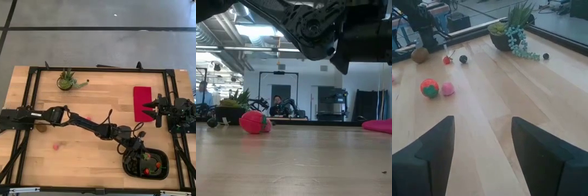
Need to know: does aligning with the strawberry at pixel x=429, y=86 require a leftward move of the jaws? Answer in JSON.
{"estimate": true}
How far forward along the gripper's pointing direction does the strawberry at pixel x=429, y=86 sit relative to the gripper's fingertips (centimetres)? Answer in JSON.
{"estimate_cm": 28.8}
